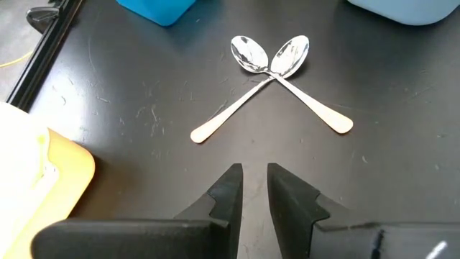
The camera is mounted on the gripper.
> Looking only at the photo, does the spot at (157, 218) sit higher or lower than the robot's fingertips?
Lower
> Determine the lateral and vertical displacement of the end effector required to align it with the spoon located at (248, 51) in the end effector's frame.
Right 0.009 metres, up 0.051 metres
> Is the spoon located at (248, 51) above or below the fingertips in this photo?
Above
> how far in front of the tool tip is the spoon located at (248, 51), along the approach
About 0.201 metres
